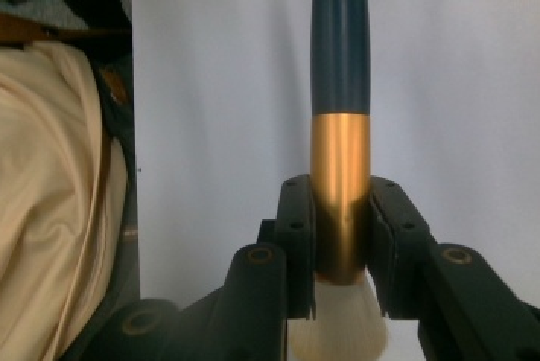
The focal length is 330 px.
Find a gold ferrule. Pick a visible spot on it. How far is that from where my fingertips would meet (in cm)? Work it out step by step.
Where the fingertips would meet: pixel (334, 201), depth ≈ 11.2 cm
Gold ferrule: pixel (338, 128), depth ≈ 7.5 cm
Ahead = object depth - fingertip depth = 7.5 - 11.2 = -3.7 cm
Right of the fingertips ≈ -0.2 cm
Down from the fingertips ≈ -1.9 cm
Straight-line distance = √(ahead² + right² + down²) = √((-3.7)² + (-0.2)² + (-1.9)²) = 4.2 cm
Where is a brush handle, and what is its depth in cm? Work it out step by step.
Location: (338, 19)
Opposite edges: (311, 57), (368, 57)
Span in pixels = 368 - 311 = 57 px
True span ≈ 1.3 cm
Distance = focal length × true span / span in pixels = 330 × 1.3 / 57 = 7.5 cm
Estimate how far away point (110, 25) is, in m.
0.405
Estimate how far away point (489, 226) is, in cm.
17.0
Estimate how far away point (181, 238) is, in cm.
18.1
